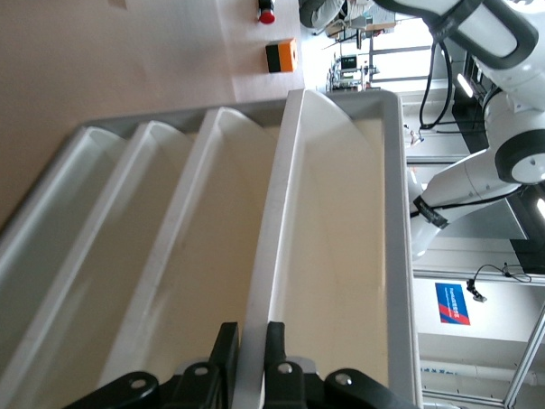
Taking 71 centimeters as the threshold, is the point near 334,251 beyond it from the camera? Yes or no?
No
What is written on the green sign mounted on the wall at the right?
The sign is blue and red, not green.
Quick one: depth of point 384,281 in cm? Just the number.
17
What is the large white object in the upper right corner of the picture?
A robotic arm.
How far would I have to move to get from point 384,281 to the point near 334,251 in a straight line in cm? Just the number.
12
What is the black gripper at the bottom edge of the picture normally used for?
It is normally used for grasping and holding objects.
